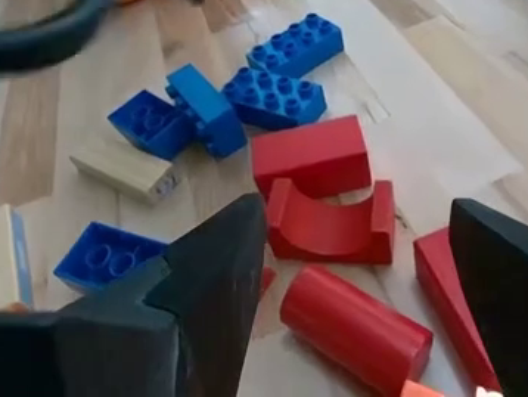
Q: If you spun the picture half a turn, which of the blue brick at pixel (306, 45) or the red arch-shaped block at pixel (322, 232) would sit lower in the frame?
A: the blue brick
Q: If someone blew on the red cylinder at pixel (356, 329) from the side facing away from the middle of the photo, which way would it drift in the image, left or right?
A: left
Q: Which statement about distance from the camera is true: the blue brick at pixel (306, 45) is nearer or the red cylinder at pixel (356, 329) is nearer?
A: the red cylinder is nearer
